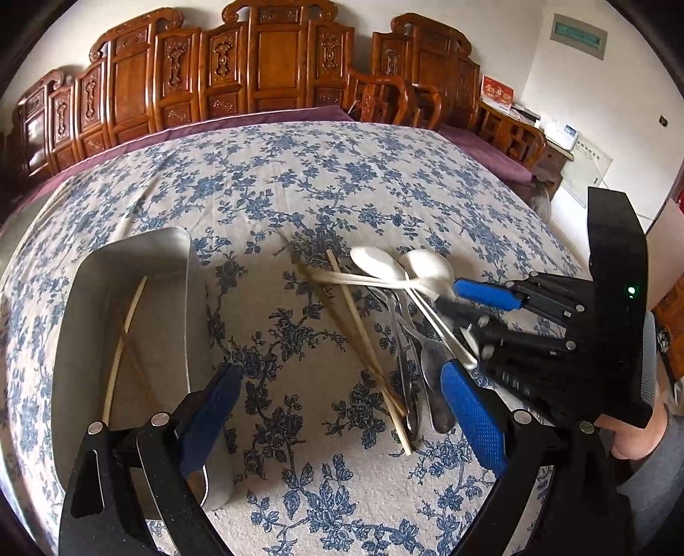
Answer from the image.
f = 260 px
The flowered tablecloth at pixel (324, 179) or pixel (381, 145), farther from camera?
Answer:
pixel (381, 145)
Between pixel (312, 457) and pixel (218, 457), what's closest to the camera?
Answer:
pixel (218, 457)
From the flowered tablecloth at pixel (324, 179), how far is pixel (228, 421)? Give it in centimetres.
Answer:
32.4 cm
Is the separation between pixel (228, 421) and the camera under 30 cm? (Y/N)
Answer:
Y
